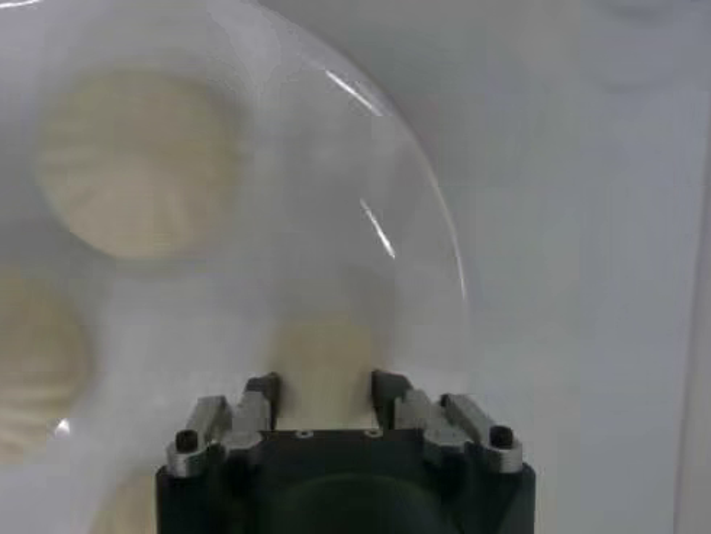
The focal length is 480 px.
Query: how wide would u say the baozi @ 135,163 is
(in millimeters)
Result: 87
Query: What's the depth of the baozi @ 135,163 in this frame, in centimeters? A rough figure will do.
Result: 21
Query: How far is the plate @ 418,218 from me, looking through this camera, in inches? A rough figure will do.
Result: 9
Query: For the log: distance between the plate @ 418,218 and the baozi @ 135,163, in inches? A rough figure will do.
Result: 5
